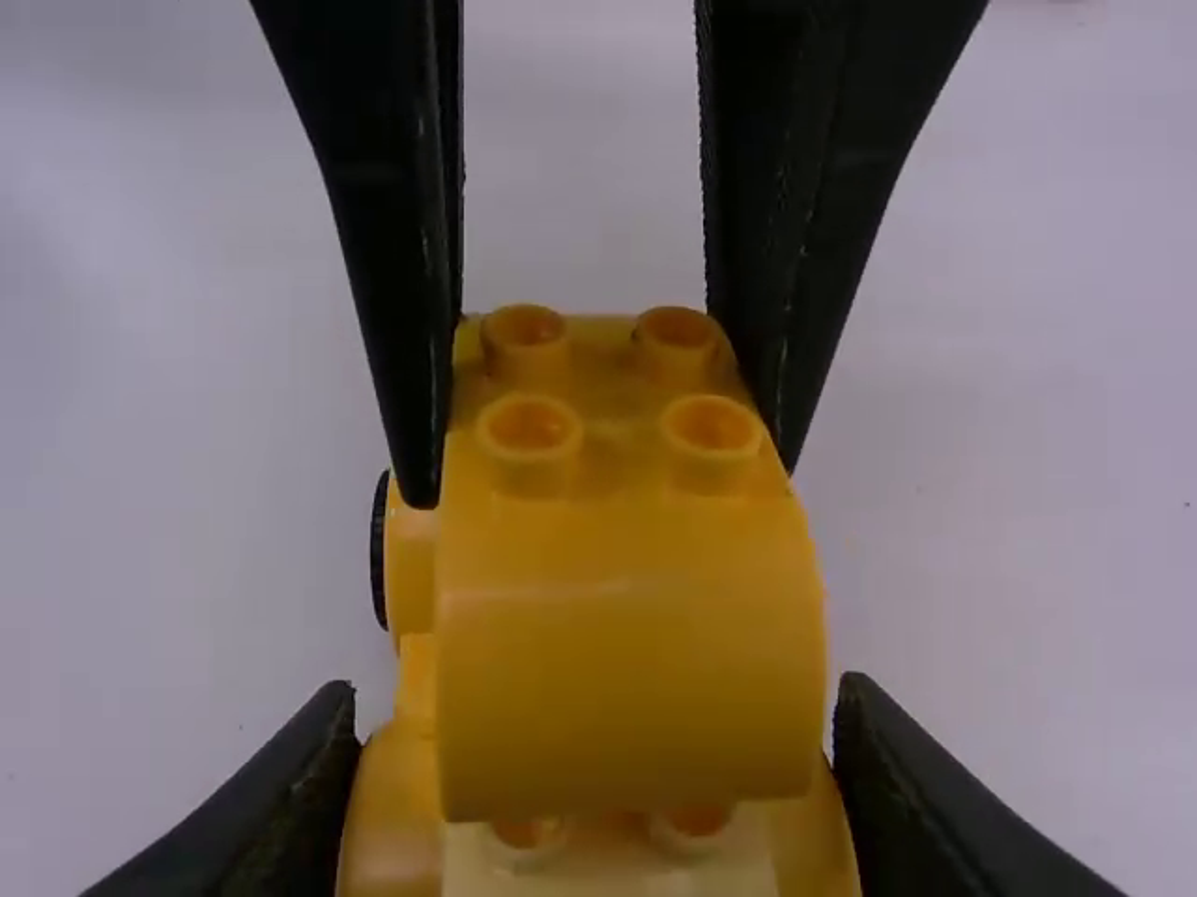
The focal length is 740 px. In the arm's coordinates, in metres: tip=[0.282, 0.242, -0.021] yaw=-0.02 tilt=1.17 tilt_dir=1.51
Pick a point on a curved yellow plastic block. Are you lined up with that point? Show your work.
Curved yellow plastic block: at (627, 654)
Spot straight below the gripper: (606, 725)
Offset right in the image: about -0.002 m
Offset up in the image: about -0.010 m (measured in the arm's xy plane; from this camera angle, the point appears above the landing spot)
Image right, in the arm's axes = (cos(yaw), sin(yaw)) = (cos(-0.02), sin(-0.02)) = (1.000, -0.020)
Image up, in the arm's axes = (-sin(yaw), cos(yaw)) = (0.020, 1.000)
Move = offset right * image right + offset up * image up = -0.002 * (1.000, -0.020) + (-0.010) * (0.020, 1.000) = (-0.002, -0.010) m
Goal = tip + move = (0.282, 0.242) + (-0.002, -0.010) = (0.280, 0.232) m
Distance to move = sqrt((-0.002)^2 + (-0.010)^2) = 0.010 m
Lined up (within 0.02 m)? 0.010 < 0.02, so yes
